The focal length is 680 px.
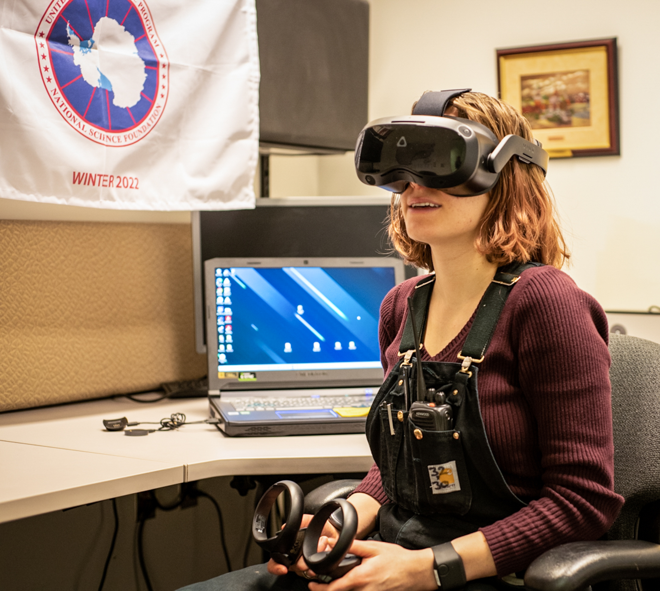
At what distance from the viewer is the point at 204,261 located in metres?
1.69

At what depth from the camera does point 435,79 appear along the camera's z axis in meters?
2.68

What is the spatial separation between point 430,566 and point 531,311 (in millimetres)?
346

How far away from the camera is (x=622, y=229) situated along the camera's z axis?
7.89 feet

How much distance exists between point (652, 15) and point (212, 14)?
157 centimetres

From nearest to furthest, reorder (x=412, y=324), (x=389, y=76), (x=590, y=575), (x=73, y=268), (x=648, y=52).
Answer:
(x=590, y=575) → (x=412, y=324) → (x=73, y=268) → (x=648, y=52) → (x=389, y=76)

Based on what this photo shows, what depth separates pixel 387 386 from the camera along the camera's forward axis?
1023 mm

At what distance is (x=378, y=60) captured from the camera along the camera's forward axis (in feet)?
9.13

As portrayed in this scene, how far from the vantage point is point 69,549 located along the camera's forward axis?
1.42 metres

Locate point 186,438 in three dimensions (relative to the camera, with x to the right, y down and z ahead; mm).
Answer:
(-282, 280, 1329)

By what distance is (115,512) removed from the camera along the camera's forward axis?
149 centimetres

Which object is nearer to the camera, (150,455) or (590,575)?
(590,575)

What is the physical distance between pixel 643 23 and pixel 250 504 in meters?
2.06

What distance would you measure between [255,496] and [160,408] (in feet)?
1.03

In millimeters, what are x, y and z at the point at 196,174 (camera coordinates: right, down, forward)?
(-330, -297, 1671)

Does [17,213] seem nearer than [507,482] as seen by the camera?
No

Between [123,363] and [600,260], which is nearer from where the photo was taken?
[123,363]

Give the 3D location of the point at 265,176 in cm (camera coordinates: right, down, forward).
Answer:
(-20, -37, 211)

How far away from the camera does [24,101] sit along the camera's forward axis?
54.4 inches

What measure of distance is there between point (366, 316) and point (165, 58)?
30.4 inches

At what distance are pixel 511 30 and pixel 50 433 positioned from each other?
214cm

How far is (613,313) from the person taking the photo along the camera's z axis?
2416 millimetres

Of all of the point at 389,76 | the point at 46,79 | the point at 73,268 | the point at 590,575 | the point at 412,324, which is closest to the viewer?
the point at 590,575
